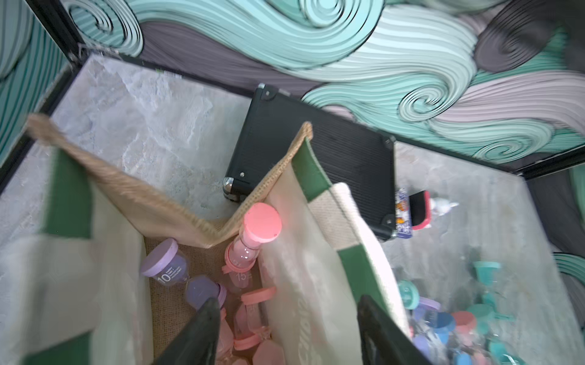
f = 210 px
After going 60 cm forward, am I still short of the black case at 354,151? Write 1 for yes and 0 for no.

0

How far off are the gripper fingertips from the pink cap at 263,223 (centimeters)? Just the number.

12.7

Find the gripper displacement, left-right and up-down in the camera view, that aligns it with the canvas bag at 125,195. Give it in centimeters.

9.2 left, 3.2 up

How much left-right adjustment before the fingers are lined up with the black case at 354,151 (centimeters)?

12.4 right

Does the TCP fall short of the canvas bag at 125,195 after 7 cm along its heading? Write 1 for yes and 0 for no.

0

